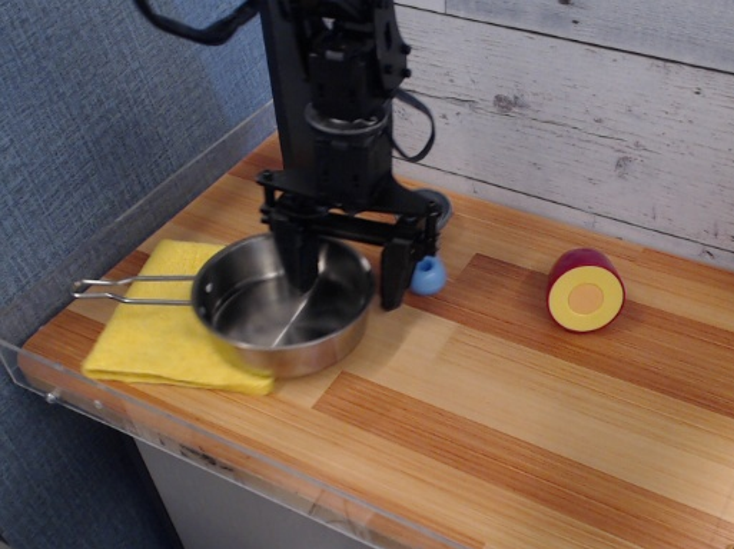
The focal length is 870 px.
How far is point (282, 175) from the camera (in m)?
0.47
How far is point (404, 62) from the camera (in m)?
0.43
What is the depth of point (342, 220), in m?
0.47
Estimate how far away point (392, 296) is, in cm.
48.4
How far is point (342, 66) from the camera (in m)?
0.41
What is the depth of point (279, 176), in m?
0.47
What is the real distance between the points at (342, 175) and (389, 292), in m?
0.07
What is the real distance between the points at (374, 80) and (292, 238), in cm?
10.1
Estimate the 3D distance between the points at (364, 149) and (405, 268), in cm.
6.9
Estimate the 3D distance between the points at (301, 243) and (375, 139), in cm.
7.8
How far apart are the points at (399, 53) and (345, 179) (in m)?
0.07
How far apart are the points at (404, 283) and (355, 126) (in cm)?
9.3
